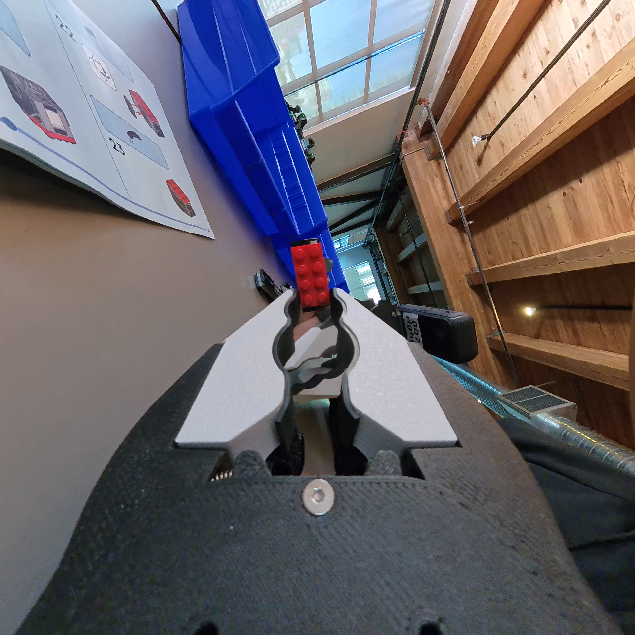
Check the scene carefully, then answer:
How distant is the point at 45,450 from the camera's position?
0.238ft

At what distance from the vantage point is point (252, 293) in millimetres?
280

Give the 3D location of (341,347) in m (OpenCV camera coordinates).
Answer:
(0.010, 0.012, 0.107)

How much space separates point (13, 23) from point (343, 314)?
15.7 centimetres

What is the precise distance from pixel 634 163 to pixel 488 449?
11.631ft

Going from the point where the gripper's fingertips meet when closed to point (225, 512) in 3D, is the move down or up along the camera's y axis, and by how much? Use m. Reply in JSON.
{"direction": "down", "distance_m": 0.051}

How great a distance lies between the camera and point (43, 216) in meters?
0.093

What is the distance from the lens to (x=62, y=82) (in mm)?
112

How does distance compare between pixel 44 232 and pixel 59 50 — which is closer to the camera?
pixel 44 232

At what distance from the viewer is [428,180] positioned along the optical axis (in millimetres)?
4835

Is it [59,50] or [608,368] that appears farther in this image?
[608,368]

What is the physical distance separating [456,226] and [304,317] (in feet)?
17.684

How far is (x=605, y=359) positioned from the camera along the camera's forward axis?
279.0 centimetres

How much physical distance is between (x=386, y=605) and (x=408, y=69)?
16.731 feet

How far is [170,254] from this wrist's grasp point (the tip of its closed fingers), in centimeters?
9.1

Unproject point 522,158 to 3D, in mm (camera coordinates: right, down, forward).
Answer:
(2200, -1707, 2856)

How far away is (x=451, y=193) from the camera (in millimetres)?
4725

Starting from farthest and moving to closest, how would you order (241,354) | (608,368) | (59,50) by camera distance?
(608,368) > (59,50) > (241,354)

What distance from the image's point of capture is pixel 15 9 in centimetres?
9.8

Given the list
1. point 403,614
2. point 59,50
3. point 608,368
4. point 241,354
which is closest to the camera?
point 403,614

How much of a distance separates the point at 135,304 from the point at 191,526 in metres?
0.104

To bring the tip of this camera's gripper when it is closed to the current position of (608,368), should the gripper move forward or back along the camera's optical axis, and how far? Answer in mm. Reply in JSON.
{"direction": "forward", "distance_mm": 2510}

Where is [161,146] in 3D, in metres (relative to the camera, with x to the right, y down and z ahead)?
(-0.112, -0.124, 0.192)

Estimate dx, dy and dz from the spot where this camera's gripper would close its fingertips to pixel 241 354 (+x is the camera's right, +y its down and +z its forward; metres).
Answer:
(-0.026, 0.028, -0.063)

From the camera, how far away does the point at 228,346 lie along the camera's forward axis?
93 mm

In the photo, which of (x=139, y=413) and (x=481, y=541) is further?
(x=139, y=413)

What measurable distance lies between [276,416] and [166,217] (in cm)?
15.5
